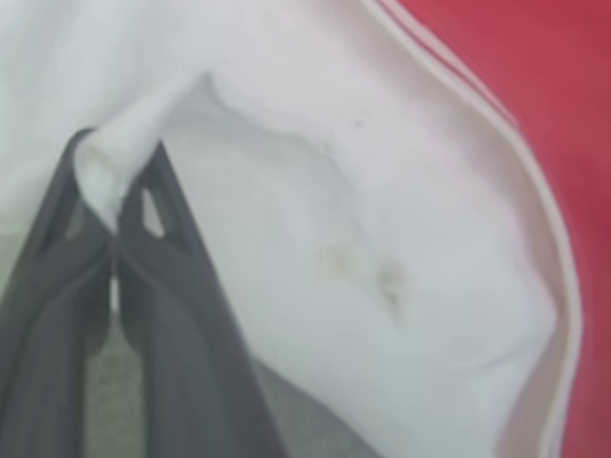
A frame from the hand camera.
Input: In this picture, how far from the camera is the point at (215, 311) in cm?
Output: 7.5
Input: So how far away from us is the point at (3, 128) in this picture in cm?
Output: 10.2
Input: Compute the depth of the point at (65, 373) in camera coordinates. Use cm.
Output: 6.8
Input: How far from the camera would you say the point at (600, 254) is in cm?
Output: 16.1
Input: Could you tell me how far apart the point at (3, 128) and the point at (503, 40) really are in cm?
Output: 10.4
Input: Compare the depth of the point at (503, 40) and the point at (176, 54). Which is farther?
Output: point at (503, 40)
